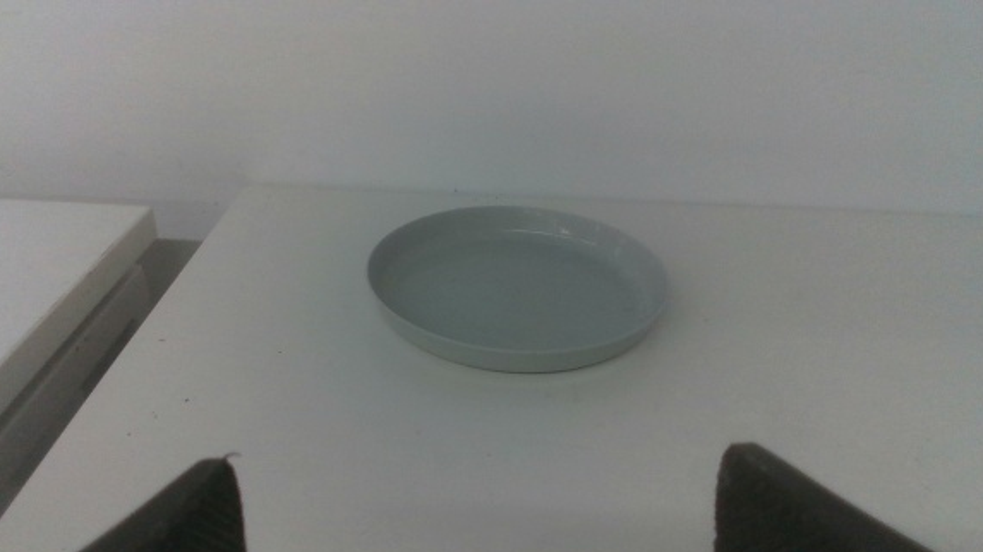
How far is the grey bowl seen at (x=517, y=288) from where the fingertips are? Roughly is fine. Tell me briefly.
From the end effector fingertips to the grey bowl seen at (x=517, y=288) it is 370 millimeters.

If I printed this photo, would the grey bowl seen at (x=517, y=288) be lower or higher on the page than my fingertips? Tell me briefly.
In the photo, the grey bowl seen at (x=517, y=288) appears higher than the fingertips.

